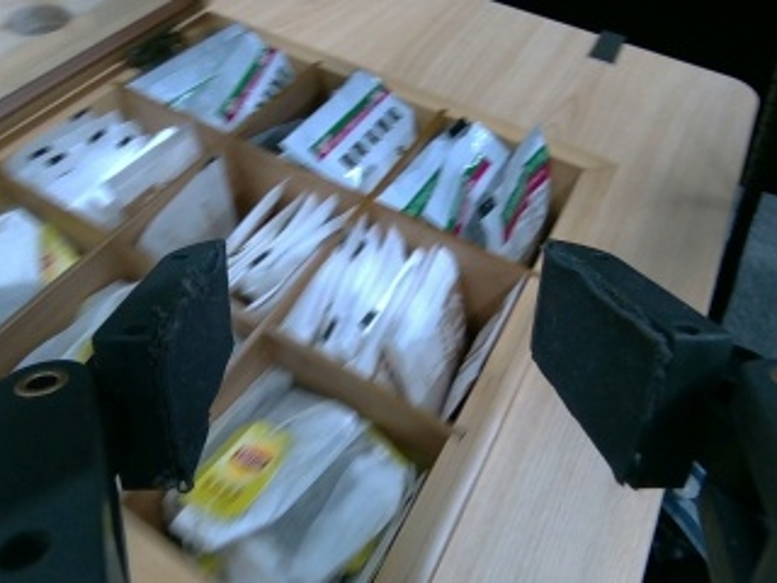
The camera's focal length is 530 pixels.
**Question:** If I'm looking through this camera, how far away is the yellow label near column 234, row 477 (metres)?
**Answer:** Around 0.154 metres.

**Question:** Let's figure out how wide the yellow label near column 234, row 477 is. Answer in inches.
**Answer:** Close to 1.2 inches.

